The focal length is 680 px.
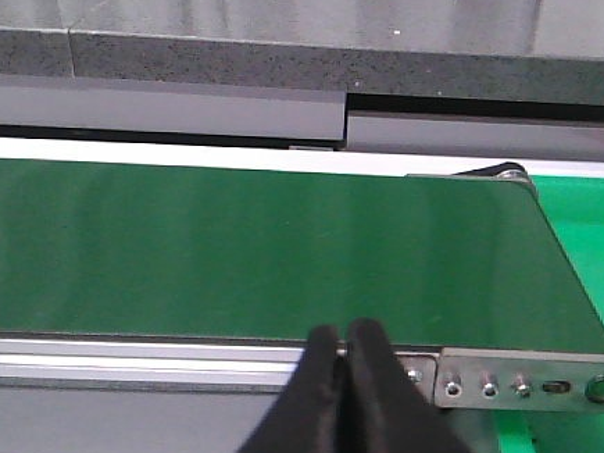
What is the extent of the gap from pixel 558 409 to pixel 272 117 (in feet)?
1.214

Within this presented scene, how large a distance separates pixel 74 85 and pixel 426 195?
1.093 ft

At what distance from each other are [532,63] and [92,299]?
398 millimetres

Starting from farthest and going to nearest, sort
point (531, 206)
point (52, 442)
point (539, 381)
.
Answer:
point (531, 206) > point (52, 442) > point (539, 381)

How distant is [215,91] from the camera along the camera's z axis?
57.2 cm

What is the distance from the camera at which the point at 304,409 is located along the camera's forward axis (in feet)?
0.283

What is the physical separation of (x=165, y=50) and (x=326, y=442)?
0.504 m

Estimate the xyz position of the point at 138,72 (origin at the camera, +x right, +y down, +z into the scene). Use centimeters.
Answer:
(-13.1, -12.4, 55.4)

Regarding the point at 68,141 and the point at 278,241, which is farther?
the point at 68,141

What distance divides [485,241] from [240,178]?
143 millimetres

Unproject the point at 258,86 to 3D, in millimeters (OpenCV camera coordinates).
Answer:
(-36, -116, 563)

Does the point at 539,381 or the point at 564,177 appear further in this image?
the point at 564,177

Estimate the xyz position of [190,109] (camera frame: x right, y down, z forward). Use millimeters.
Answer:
(-94, -100, 583)

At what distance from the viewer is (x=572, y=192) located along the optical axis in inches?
19.09

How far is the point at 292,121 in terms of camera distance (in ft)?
1.927

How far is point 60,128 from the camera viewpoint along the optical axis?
0.597 metres

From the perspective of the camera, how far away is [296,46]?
53.9 centimetres

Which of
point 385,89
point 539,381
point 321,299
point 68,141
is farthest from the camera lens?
point 68,141

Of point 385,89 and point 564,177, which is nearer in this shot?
point 564,177

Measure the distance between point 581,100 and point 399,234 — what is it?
29.2 centimetres

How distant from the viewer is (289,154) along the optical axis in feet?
1.920

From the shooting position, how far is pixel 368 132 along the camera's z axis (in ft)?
1.949

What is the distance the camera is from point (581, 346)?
0.280m
